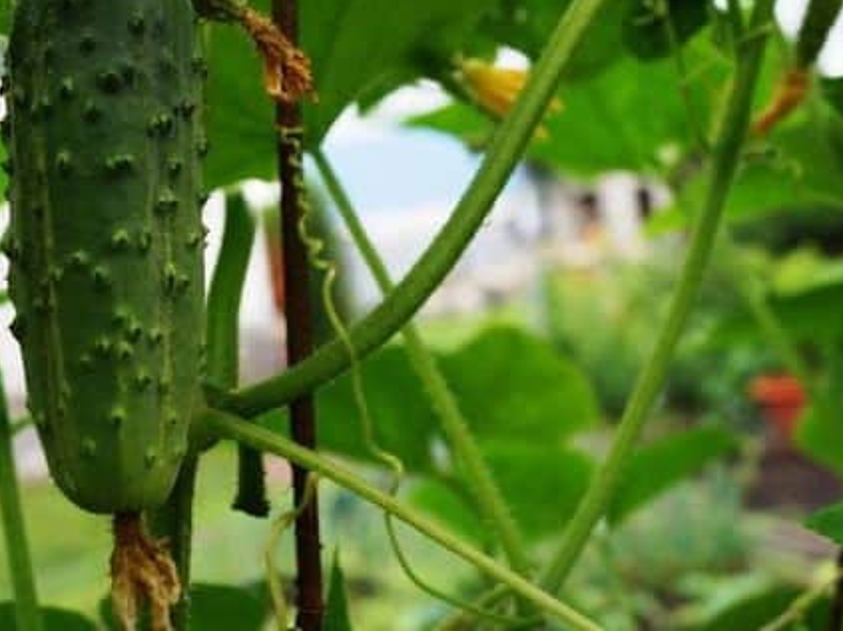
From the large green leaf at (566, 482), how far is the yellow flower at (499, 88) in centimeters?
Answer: 22.8 centimetres.
